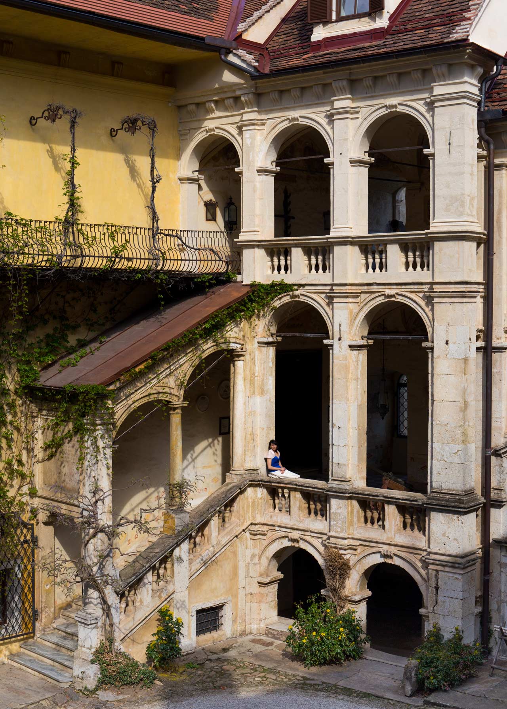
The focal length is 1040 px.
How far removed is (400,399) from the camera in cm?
2712

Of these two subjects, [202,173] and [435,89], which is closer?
[435,89]

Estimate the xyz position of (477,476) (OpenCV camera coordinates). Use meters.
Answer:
(4.15, 2.27, 19.22)

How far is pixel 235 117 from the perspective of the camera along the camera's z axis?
2122 cm

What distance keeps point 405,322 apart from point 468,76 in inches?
303

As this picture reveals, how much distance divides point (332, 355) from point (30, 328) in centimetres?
581

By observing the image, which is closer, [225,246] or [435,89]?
[435,89]

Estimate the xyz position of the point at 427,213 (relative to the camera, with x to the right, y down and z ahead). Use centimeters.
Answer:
(394, -320, 2345)

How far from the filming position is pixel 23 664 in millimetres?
18734

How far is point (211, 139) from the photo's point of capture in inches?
867

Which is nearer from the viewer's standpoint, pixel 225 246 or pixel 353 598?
pixel 353 598

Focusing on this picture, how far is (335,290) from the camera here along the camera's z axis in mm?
19688

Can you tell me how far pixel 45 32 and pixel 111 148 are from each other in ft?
9.08

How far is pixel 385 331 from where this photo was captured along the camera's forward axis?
2450 cm

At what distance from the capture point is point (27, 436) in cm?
1981

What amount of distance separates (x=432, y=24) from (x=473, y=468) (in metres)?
7.97

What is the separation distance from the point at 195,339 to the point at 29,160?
15.4ft

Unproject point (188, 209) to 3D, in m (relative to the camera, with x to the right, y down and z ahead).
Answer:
(-1.41, -3.15, 22.52)

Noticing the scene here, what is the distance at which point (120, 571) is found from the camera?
18.3 metres

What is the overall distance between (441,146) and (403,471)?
418 inches

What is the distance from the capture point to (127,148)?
21.5 m
